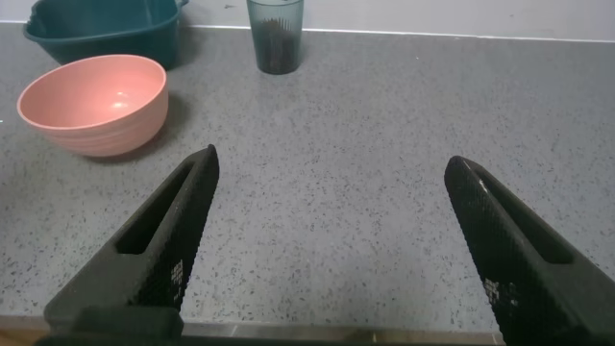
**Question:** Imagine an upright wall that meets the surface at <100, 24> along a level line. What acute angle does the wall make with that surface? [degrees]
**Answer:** 14

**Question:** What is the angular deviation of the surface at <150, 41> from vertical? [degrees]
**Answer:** 23

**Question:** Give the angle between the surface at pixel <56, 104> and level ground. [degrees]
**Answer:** 68

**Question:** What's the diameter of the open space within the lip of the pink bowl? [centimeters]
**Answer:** 13.9

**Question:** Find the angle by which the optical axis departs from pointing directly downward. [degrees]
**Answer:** 44

